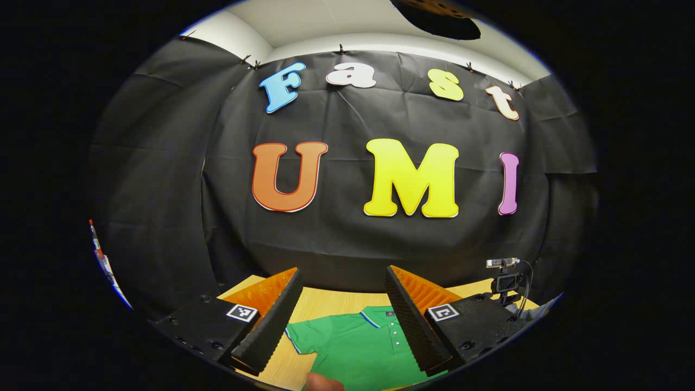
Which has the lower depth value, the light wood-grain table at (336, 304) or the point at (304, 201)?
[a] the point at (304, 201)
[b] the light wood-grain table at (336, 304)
[b] the light wood-grain table at (336, 304)
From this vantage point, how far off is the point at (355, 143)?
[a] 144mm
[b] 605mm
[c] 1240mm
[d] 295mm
[b] 605mm
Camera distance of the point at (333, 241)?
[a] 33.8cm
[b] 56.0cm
[b] 56.0cm
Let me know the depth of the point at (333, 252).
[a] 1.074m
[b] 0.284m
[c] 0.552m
[c] 0.552m
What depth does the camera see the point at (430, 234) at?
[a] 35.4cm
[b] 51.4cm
[b] 51.4cm
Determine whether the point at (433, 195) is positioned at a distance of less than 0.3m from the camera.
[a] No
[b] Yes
[a] No
